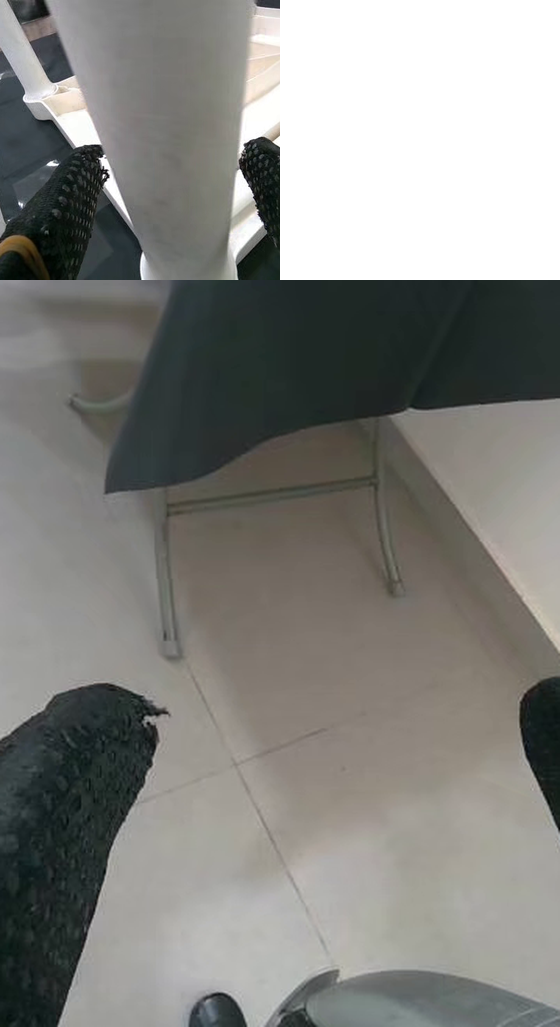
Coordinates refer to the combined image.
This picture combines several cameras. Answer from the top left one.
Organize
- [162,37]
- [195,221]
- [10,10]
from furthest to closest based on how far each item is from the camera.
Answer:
[10,10] → [195,221] → [162,37]

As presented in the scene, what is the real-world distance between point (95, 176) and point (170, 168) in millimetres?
37

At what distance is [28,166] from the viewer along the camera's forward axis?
279mm

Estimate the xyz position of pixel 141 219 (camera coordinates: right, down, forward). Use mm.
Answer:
(1, 27, 81)

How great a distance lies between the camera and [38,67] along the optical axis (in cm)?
32.5

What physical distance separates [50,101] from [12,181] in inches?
4.68

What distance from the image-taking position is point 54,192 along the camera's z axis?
0.067 meters

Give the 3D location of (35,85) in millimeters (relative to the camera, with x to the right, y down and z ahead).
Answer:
(-142, -74, 327)

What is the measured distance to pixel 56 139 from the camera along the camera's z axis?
1.017 ft

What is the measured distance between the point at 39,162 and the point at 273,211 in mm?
264

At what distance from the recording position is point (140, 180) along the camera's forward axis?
0.066 metres

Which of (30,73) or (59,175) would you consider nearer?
(59,175)

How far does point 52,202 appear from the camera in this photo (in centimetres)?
6.4

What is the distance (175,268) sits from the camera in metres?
0.091

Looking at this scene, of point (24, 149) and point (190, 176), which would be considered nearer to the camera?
point (190, 176)

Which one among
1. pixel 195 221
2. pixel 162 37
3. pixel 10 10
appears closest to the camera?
pixel 162 37

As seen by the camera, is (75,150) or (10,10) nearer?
(75,150)

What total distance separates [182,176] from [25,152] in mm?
285

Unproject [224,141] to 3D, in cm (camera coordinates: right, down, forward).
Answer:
(2.2, 0.0, 6.1)

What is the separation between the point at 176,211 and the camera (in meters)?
0.070

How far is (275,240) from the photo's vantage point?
7.2 centimetres

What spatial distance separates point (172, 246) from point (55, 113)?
0.294 m
